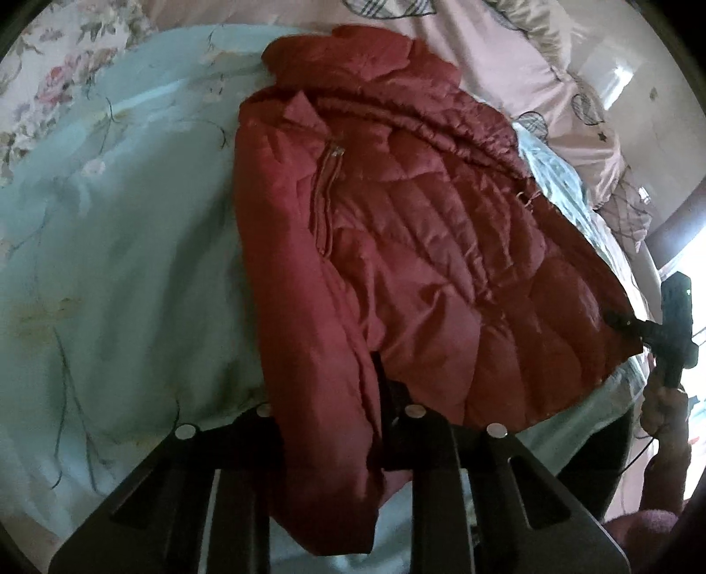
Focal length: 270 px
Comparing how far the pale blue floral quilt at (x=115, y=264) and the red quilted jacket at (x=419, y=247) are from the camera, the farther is the red quilted jacket.
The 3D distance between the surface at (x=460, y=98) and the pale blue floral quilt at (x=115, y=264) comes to 47.5cm.
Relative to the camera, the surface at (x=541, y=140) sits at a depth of 58.2cm.
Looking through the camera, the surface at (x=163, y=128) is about 20.3cm away.
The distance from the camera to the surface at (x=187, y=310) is 14.8cm.
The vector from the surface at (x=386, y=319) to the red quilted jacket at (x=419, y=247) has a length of 7.2cm.
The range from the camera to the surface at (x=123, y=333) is 12.7cm.
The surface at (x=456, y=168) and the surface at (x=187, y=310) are 31.1cm apart.
